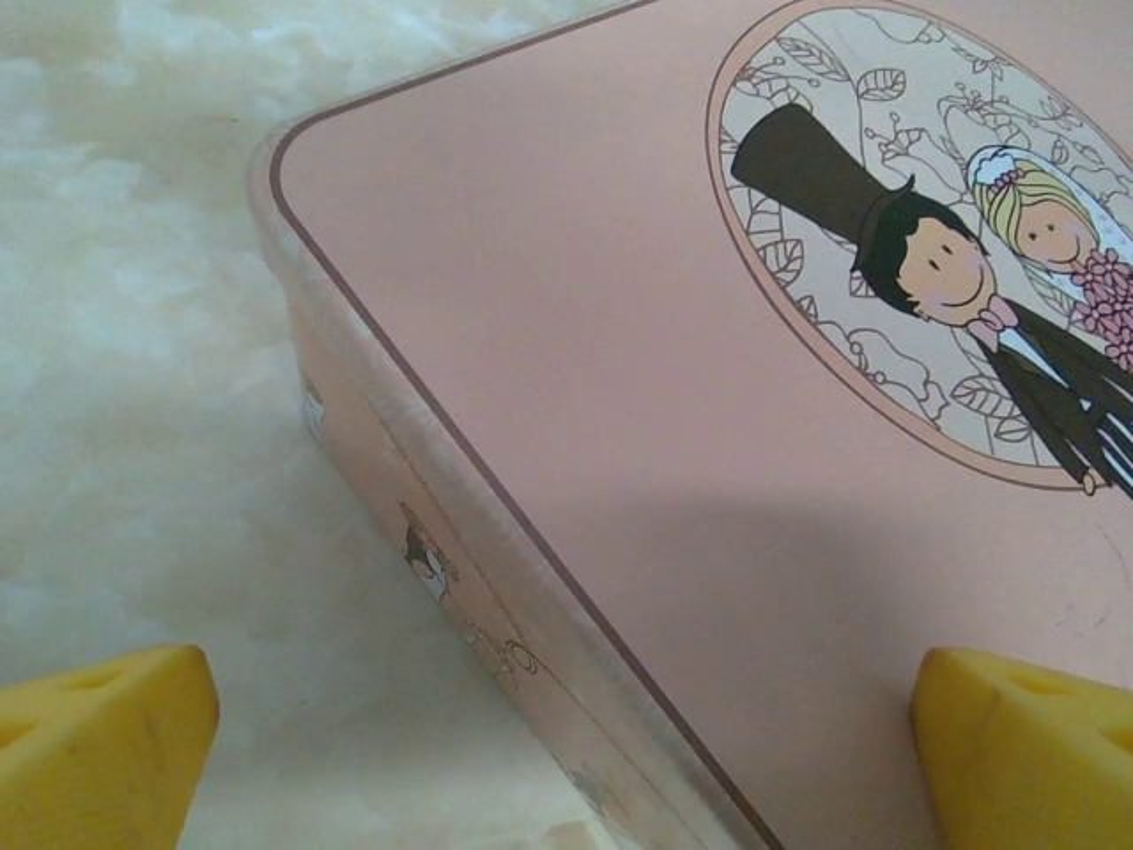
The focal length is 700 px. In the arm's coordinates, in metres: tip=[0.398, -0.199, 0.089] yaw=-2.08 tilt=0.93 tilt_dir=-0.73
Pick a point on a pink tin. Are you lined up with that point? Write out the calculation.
Pink tin: at (714, 314)
Going straight down, the gripper lands at: (560, 685)
Error right in the image ≈ 0.021 m
Error up in the image ≈ 0.056 m
Image right, in the arm's axes = (cos(yaw), sin(yaw)) = (cos(-2.08), sin(-2.08)) = (-0.487, -0.873)
Image up, in the arm's axes = (-sin(yaw), cos(yaw)) = (0.873, -0.487)
Move = error right · image right + error up · image up = 0.021 · (-0.487, -0.873) + 0.056 · (0.873, -0.487) = (0.039, -0.046) m
Target = tip + move = (0.398, -0.199) + (0.039, -0.046) = (0.437, -0.245) m
Length of the move = √(0.039² + (-0.046)²) = 0.060 m
Lined up (within 0.02 m)? 0.060 ≥ 0.02, so no
